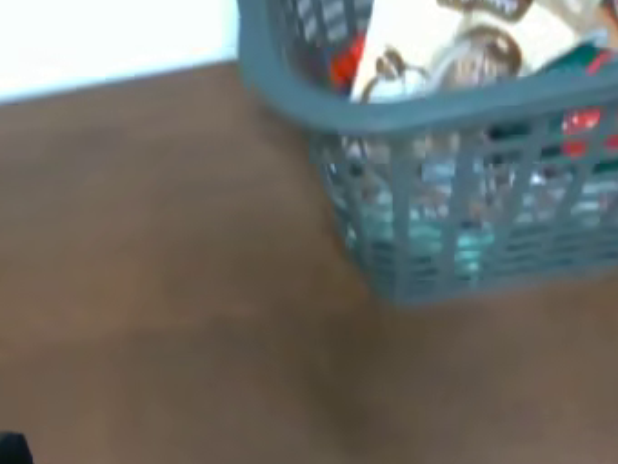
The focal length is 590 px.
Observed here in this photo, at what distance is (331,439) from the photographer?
0.453 m

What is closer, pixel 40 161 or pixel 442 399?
pixel 442 399

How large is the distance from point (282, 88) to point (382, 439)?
0.948ft

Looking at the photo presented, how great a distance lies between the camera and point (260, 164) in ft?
2.020

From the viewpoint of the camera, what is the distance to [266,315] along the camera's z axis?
0.519m

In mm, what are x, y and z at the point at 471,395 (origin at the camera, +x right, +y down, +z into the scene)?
(128, 129, 459)

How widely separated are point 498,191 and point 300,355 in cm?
22.5

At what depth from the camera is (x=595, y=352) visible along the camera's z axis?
0.466 m

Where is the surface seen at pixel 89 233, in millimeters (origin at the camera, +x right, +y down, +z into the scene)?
(-220, 2, 593)

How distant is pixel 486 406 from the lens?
453 millimetres

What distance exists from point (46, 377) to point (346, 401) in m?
0.263

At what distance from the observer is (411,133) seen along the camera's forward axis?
273 millimetres

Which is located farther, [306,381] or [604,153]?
[306,381]

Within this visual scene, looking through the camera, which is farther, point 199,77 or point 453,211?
point 199,77

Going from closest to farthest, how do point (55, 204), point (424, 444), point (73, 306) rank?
1. point (424, 444)
2. point (73, 306)
3. point (55, 204)

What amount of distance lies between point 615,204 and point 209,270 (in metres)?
0.341

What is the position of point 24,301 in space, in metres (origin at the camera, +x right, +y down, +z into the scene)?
(-0.270, 0.066, 0.558)

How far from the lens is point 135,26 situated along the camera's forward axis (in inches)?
26.70

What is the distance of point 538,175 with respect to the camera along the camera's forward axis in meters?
0.356

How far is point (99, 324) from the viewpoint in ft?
1.750

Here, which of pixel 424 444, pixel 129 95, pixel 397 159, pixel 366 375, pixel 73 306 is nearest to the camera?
pixel 397 159

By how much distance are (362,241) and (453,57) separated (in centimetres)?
14.1

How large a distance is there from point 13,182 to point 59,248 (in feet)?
0.377
